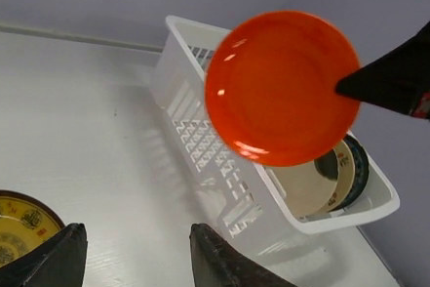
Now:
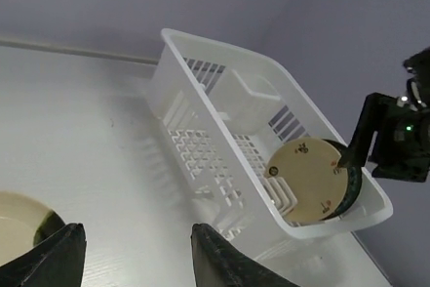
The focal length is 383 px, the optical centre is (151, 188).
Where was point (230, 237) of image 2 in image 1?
[236, 231]
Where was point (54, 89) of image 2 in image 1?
[56, 77]
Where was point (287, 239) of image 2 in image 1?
[293, 233]
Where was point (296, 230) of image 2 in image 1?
[303, 225]
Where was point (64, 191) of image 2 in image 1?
[66, 182]
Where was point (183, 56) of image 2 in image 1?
[188, 44]
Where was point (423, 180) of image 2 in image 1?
moved
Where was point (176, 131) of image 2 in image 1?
[181, 121]
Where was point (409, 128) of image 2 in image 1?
moved
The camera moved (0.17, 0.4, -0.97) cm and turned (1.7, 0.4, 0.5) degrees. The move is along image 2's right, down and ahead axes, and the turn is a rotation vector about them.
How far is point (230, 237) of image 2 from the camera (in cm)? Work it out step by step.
Match in image 1: (236, 231)
Lens distortion: small
With the camera's turn undone = (236, 231) rotated by (-1.7, -0.4, -0.5) degrees = (234, 242)
Shift in y = 242 - 237 = 5 px, too small to triangulate
Estimated depth ≈ 57.1 cm
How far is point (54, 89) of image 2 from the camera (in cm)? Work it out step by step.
Match in image 1: (56, 77)
Lens distortion: small
With the camera's turn undone = (56, 77) rotated by (-1.7, -0.4, -0.5) degrees = (53, 90)
Shift in x = 53 - 54 = -1 px, too small to triangulate
Estimated depth ≈ 64.6 cm
